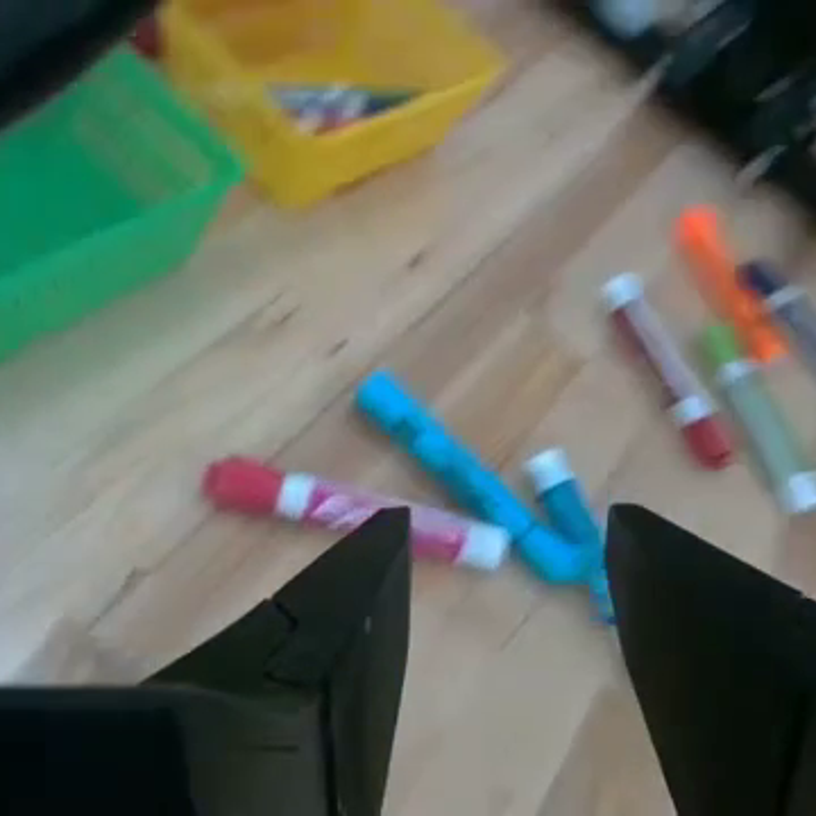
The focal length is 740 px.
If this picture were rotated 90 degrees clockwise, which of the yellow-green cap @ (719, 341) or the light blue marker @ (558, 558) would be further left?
The light blue marker
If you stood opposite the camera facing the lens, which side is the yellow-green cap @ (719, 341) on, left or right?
Left
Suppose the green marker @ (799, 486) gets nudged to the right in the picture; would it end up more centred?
No
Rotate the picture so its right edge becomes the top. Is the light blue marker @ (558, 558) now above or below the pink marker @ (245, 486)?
Above
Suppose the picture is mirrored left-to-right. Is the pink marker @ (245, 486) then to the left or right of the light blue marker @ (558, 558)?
Right
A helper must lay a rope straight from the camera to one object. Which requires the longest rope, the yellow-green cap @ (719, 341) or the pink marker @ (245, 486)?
The yellow-green cap
